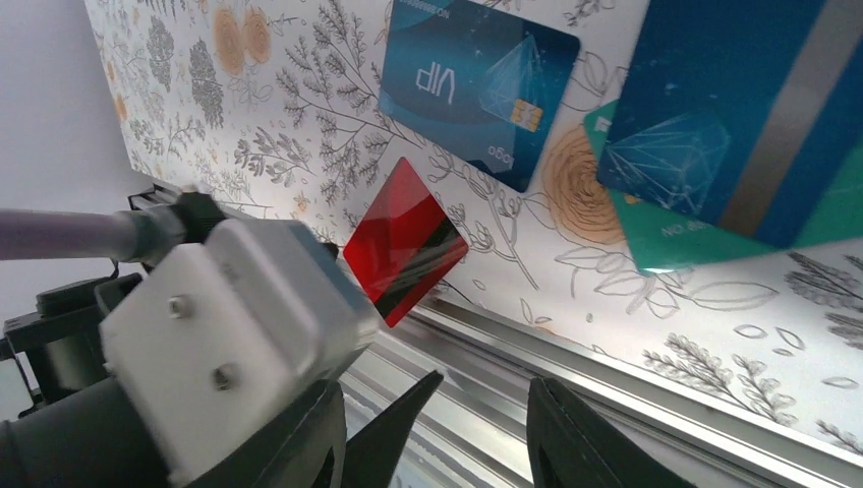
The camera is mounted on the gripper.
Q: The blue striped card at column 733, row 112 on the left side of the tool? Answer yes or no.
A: no
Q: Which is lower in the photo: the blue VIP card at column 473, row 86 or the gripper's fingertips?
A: the gripper's fingertips
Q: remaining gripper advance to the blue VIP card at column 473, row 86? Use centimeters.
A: 10
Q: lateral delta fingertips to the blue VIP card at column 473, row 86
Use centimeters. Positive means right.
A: 1
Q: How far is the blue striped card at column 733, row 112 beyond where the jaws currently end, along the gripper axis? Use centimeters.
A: 4
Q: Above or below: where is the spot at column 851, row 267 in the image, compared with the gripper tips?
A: above
